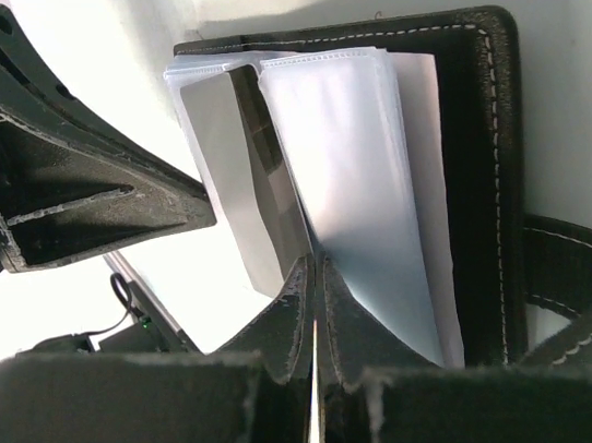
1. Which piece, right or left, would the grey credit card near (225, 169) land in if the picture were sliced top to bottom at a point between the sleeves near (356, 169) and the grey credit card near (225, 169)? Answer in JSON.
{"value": "left"}
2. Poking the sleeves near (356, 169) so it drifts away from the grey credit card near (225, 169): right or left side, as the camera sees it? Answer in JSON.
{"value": "left"}
